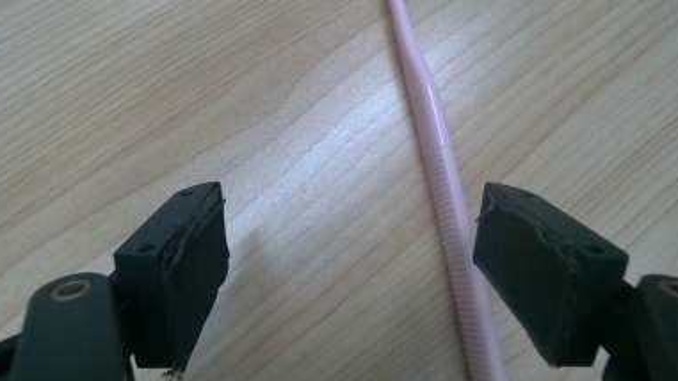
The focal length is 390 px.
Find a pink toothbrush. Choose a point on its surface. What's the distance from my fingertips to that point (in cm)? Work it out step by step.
Where the fingertips would meet: at (362, 220), depth ≈ 11.2 cm
Pink toothbrush: at (451, 210), depth ≈ 13.6 cm
Ahead = object depth - fingertip depth = 13.6 - 11.2 = 2.4 cm
Right of the fingertips ≈ 3.3 cm
Down from the fingertips ≈ -0.3 cm
Straight-line distance = sqrt(ahead^2 + right^2 + down^2) = sqrt(2.4^2 + 3.3^2 + (-0.3)^2) = 4.1 cm
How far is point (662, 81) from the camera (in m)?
0.15
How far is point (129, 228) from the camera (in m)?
0.13
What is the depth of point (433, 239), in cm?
13.8
